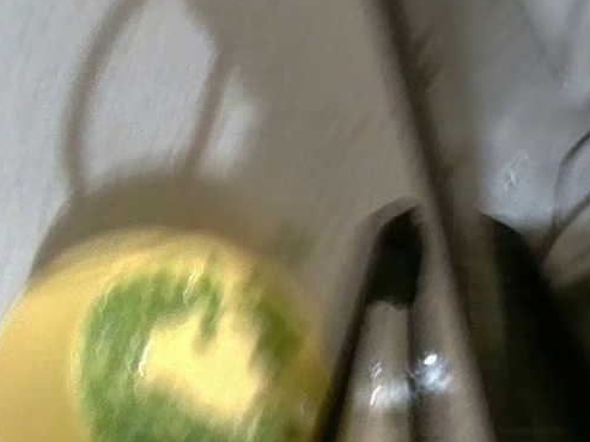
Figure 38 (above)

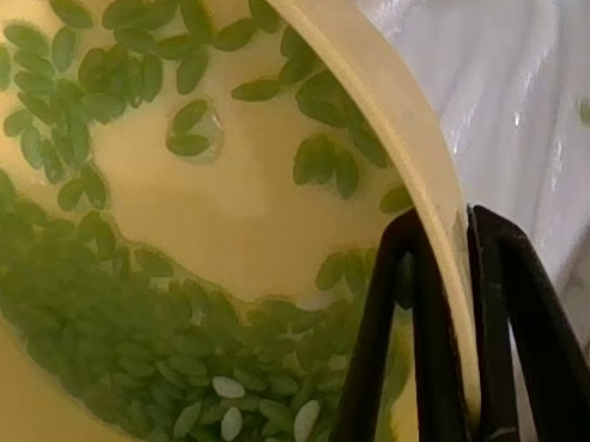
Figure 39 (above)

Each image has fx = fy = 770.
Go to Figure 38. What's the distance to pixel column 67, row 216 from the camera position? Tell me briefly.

It's 284 mm away.

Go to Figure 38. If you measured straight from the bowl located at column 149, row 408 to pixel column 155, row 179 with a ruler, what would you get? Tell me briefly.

Looks like 87 mm.

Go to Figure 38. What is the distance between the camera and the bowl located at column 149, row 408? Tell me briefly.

That's 294 mm.

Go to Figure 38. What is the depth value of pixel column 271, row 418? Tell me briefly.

Roughly 283 mm.

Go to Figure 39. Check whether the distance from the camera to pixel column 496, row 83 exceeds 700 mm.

No

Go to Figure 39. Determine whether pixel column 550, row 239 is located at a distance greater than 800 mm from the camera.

No

